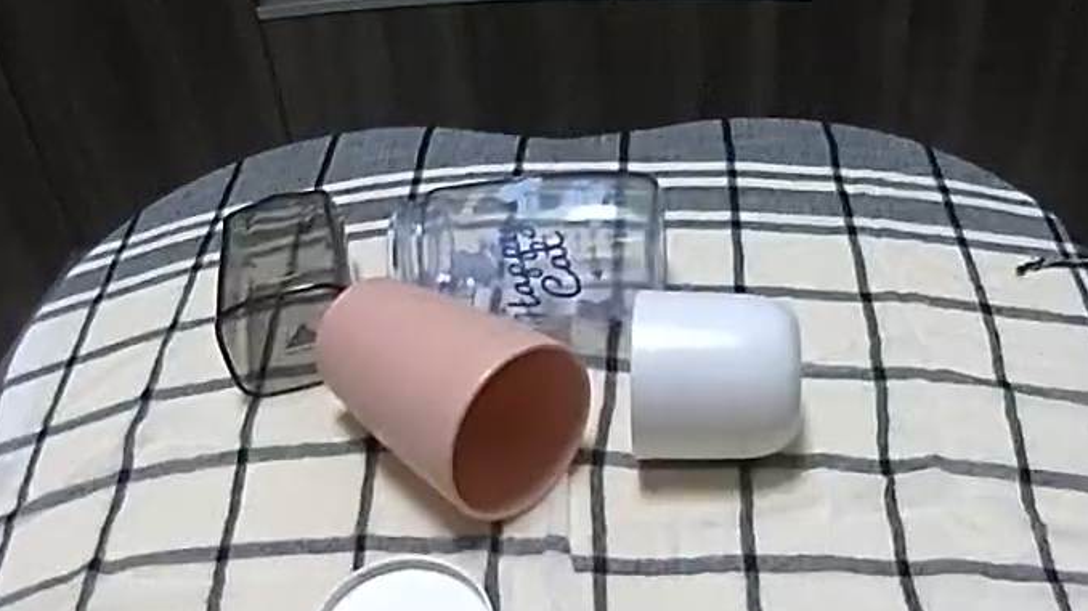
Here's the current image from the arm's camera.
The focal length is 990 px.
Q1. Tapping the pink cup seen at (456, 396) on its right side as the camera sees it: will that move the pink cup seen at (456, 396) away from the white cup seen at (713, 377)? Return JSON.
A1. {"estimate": "yes"}

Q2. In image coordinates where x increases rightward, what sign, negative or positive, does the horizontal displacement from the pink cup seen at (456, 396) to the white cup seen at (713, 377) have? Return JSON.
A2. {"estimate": "positive"}

